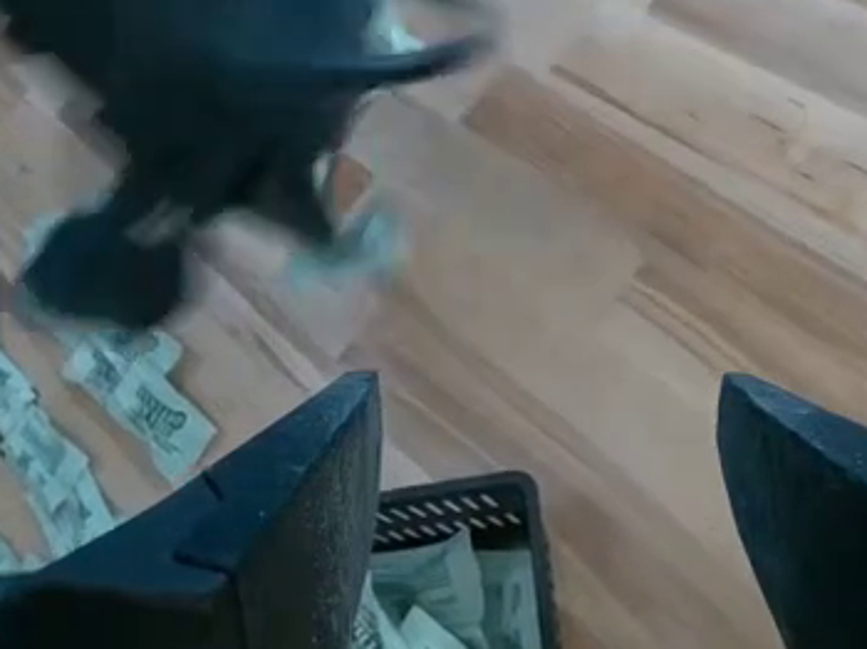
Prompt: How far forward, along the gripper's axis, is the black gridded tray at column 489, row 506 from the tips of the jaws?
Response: Roughly 13.8 cm.

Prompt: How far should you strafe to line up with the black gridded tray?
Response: Left by 1.0 cm.

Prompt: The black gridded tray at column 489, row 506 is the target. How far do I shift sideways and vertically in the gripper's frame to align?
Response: Left by 1.0 cm, down by 12.2 cm.

